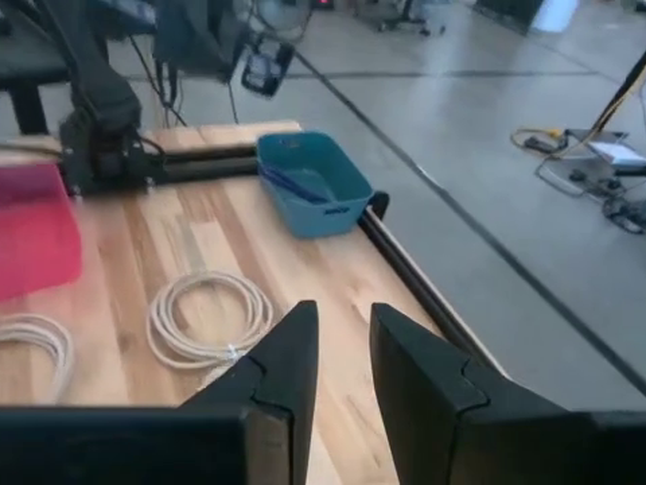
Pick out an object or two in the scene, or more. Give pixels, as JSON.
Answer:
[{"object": "teal bin", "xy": [310, 182]}]

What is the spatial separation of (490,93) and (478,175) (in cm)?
159.4

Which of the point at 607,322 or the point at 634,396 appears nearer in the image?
the point at 634,396

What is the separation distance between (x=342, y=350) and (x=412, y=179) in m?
2.246

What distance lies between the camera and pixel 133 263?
59.2 cm

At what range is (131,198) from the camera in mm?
689

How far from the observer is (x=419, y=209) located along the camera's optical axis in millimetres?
2458

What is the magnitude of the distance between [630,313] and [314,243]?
2114mm

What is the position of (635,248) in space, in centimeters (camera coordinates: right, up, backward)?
(180.9, -3.5, -262.2)

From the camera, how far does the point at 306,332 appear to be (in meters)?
0.086

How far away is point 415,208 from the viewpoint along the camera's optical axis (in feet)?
8.073

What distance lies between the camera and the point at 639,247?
263.1cm

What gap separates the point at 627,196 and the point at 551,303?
57.29 inches

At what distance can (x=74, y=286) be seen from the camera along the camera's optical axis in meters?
0.543

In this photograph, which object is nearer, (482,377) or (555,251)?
(482,377)

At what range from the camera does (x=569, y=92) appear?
174.89 inches

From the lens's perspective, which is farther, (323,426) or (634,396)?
(634,396)

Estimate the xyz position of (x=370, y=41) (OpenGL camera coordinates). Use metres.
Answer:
(0.494, 2.108, -4.632)
